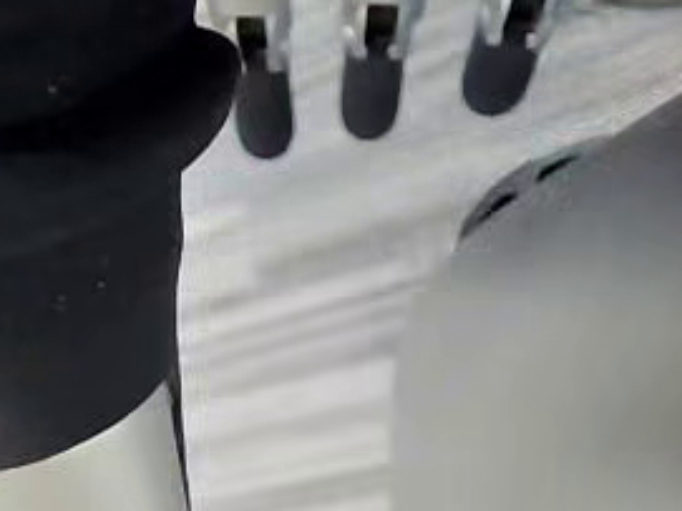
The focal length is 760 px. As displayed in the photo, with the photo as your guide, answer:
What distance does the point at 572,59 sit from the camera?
1.898 feet

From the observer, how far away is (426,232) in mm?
594

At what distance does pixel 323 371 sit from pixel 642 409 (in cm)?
48.1

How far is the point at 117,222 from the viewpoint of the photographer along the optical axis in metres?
0.067

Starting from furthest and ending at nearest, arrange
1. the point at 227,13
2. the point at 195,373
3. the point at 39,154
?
the point at 195,373, the point at 227,13, the point at 39,154

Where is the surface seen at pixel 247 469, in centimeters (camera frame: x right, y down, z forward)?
(-7.6, 17.4, 61.3)

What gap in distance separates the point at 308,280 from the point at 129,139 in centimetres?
56.3

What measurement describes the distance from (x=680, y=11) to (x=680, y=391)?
0.508m

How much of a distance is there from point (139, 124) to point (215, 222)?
617 mm

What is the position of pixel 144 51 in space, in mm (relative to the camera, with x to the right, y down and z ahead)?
(-17, -17, 65)

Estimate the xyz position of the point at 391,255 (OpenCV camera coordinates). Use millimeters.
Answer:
(40, 0, 602)

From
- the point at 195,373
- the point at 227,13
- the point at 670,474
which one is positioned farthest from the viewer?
the point at 195,373

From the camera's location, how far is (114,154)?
6.4 centimetres

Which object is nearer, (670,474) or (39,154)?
(39,154)

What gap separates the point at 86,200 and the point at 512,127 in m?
0.552

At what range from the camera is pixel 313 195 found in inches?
25.29

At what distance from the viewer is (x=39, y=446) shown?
68mm

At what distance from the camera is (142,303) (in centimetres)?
7.4

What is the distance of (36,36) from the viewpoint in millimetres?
56

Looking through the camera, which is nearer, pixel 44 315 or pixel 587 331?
pixel 44 315

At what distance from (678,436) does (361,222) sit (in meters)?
0.499

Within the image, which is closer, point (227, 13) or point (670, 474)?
point (670, 474)

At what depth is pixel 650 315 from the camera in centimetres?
13.6
